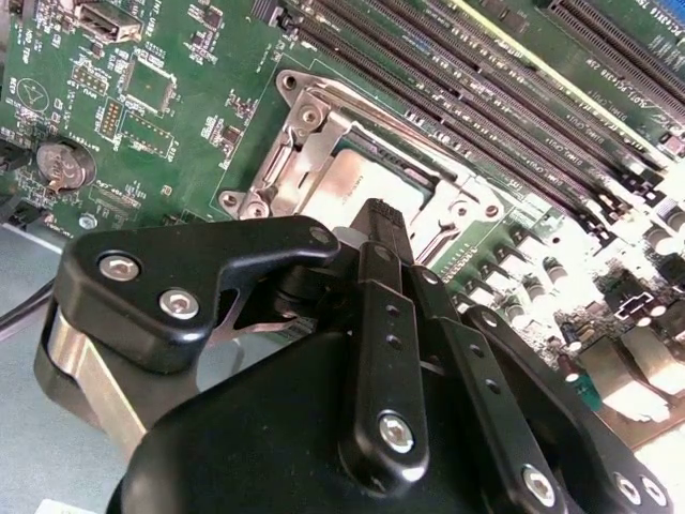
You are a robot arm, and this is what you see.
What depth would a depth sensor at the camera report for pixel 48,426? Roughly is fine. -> approx. 14 cm
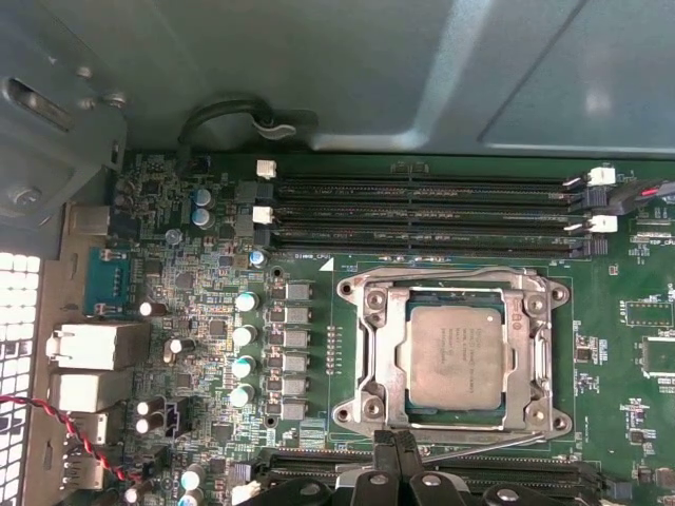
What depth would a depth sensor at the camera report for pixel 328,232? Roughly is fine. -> approx. 19 cm
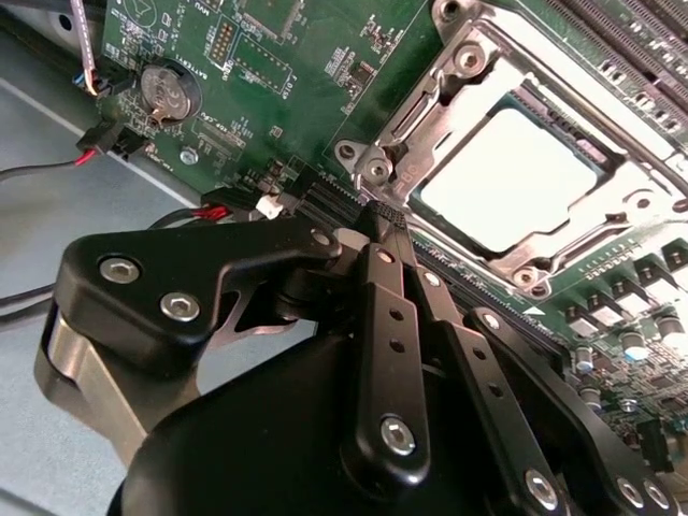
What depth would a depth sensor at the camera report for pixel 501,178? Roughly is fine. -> approx. 13 cm
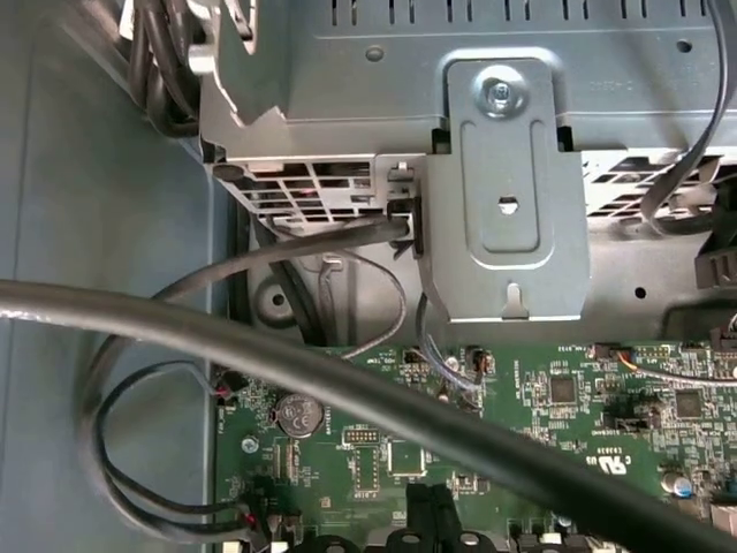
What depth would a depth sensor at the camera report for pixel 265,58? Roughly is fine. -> approx. 12 cm
